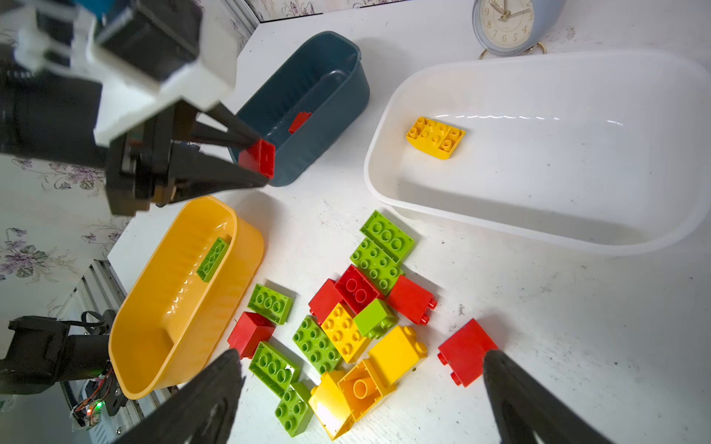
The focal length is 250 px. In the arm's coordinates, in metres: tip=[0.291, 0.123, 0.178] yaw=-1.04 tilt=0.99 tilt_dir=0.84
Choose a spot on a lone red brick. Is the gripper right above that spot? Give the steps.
Lone red brick: pixel (467, 351)
Spot straight below the gripper: (433, 353)
Error right in the picture: about 0.031 m
Error up in the picture: about 0.001 m
Picture right, in the arm's axes = (cos(yaw), sin(yaw)) = (cos(-1.04), sin(-1.04)) = (0.506, -0.862)
Picture up, in the arm's axes = (-sin(yaw), cos(yaw)) = (0.862, 0.506)
Move = error right * picture right + error up * picture up = 0.031 * (0.506, -0.862) + 0.001 * (0.862, 0.506) = (0.017, -0.026) m
Goal = tip + move = (0.291, 0.123) + (0.017, -0.026) = (0.308, 0.097) m
Distance to move = sqrt(0.017^2 + (-0.026)^2) = 0.031 m
Lined up (within 0.02 m)? 0.031 >= 0.02, so no
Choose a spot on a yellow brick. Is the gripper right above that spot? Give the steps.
Yellow brick: pixel (435, 137)
Spot straight below the gripper: (433, 353)
Error right in the picture: about 0.034 m
Error up in the picture: about 0.213 m
Picture right, in the arm's axes = (cos(yaw), sin(yaw)) = (cos(-1.04), sin(-1.04)) = (0.506, -0.862)
Picture up, in the arm's axes = (-sin(yaw), cos(yaw)) = (0.862, 0.506)
Move = error right * picture right + error up * picture up = 0.034 * (0.506, -0.862) + 0.213 * (0.862, 0.506) = (0.201, 0.078) m
Goal = tip + move = (0.291, 0.123) + (0.201, 0.078) = (0.492, 0.201) m
Distance to move = sqrt(0.201^2 + 0.078^2) = 0.216 m
Lined up (within 0.02 m)? 0.216 >= 0.02, so no
